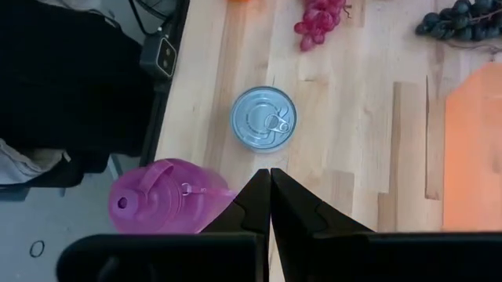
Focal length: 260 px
In reality, the pull-tab lid located at (x=263, y=110) is 83 millimeters wide.
Relative to the camera, the pull-tab lid located at (x=263, y=110) sits at a depth of 332 millimeters.
The straight-line distance between the pull-tab lid located at (x=263, y=110) and the purple plastic bottle located at (x=171, y=195) is 188 millimeters.
